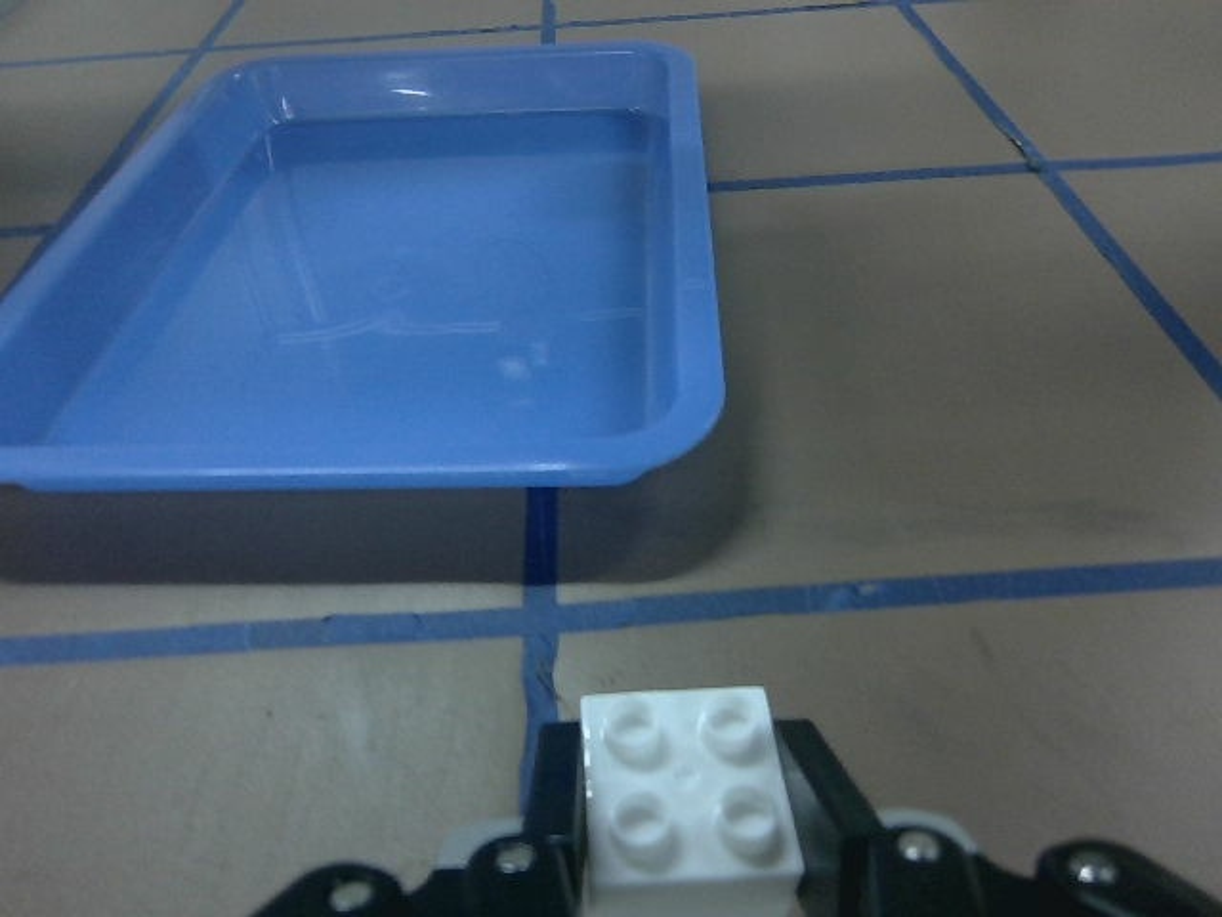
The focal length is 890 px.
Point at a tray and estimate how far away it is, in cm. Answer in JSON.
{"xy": [379, 268], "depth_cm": 39.3}
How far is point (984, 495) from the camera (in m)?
0.281
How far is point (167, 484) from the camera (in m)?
0.262
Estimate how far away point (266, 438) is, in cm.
31.5
